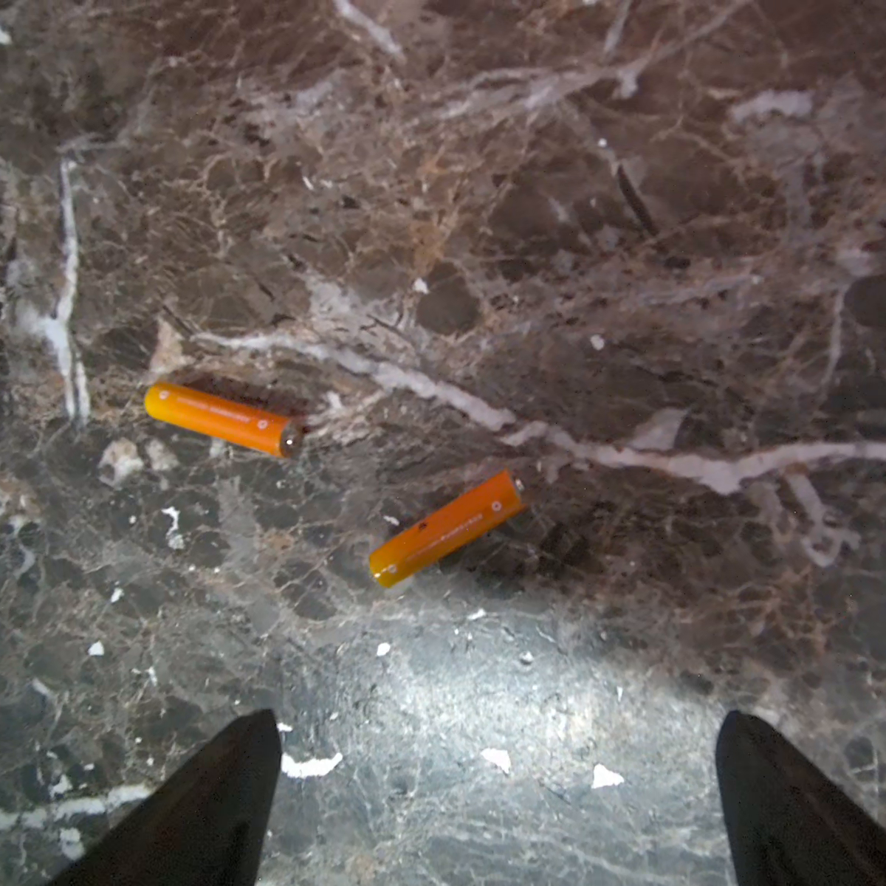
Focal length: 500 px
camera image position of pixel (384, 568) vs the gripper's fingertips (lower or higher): higher
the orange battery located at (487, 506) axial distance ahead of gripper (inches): 1.5
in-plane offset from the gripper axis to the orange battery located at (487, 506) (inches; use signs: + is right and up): [0.0, 1.0]
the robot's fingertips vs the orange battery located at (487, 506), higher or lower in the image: lower
